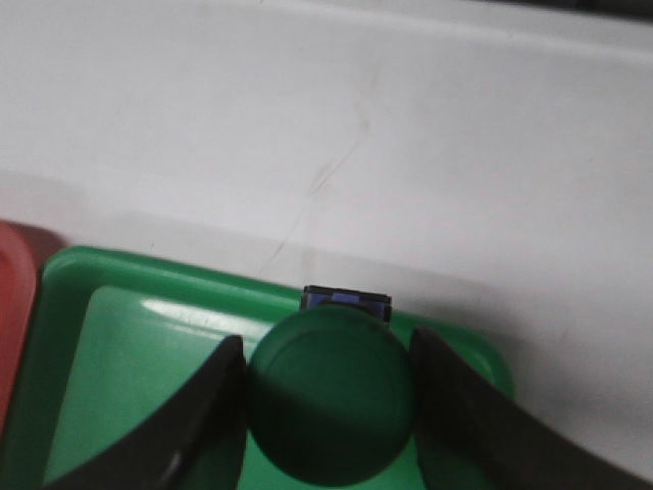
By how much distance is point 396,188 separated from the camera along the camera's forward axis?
28.1 centimetres

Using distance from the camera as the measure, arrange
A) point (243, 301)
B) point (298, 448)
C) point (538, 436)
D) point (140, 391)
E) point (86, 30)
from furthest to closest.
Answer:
point (86, 30) > point (140, 391) > point (243, 301) > point (298, 448) > point (538, 436)

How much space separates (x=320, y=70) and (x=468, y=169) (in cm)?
10.3

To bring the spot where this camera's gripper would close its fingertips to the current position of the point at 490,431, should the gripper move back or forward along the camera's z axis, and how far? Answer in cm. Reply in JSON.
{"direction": "back", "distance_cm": 4.4}

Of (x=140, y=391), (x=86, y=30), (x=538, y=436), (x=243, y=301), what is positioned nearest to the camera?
(x=538, y=436)

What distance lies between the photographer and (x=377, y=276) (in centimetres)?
27.4

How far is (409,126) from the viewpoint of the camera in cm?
28.5

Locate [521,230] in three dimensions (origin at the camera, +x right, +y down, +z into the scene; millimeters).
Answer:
(106, -2, 271)

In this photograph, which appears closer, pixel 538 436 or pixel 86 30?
pixel 538 436

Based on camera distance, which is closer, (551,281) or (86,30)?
(551,281)

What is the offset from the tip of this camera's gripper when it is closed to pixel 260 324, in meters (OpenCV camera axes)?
(-0.037, 0.018, 0.160)

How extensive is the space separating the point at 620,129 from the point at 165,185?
255mm

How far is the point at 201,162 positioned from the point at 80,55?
0.106 meters

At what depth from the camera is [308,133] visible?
11.46 inches

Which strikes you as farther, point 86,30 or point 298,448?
point 86,30

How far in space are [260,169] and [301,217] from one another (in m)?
0.037

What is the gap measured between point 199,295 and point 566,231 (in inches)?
7.79

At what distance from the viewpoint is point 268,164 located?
29.1cm

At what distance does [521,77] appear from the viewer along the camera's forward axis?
0.924 ft

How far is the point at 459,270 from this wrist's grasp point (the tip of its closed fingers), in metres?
0.169

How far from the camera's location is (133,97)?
0.306 meters

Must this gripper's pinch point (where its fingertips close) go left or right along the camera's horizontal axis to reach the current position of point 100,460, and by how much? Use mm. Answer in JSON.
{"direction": "left", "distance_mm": 33}

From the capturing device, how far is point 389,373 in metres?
0.102

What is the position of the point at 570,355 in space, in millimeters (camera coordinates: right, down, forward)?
(127, 63, 260)

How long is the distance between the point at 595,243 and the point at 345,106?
0.505 feet

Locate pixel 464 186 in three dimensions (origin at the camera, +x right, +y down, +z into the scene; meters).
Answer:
(0.078, -0.026, 0.277)

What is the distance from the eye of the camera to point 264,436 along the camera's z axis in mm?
103
